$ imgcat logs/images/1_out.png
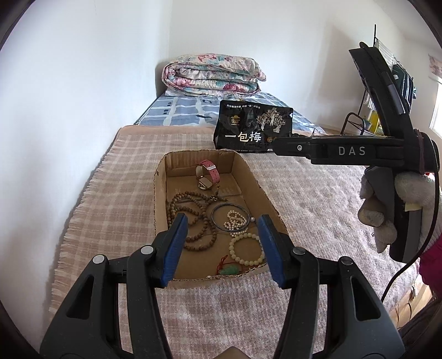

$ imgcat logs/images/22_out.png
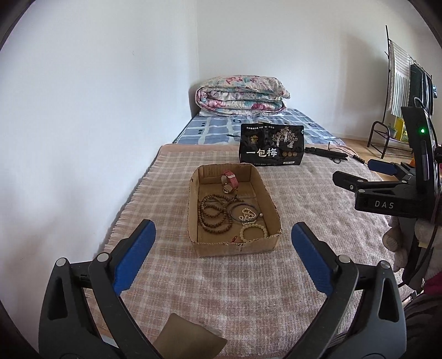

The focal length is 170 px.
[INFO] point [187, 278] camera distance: 26.9 cm
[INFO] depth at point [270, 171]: 56.7 cm
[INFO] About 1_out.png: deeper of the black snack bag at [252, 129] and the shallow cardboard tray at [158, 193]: the black snack bag
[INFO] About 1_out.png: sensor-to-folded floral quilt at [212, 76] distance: 104.4 cm
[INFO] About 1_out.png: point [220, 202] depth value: 32.8 cm
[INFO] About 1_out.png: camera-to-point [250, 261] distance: 23.2 cm
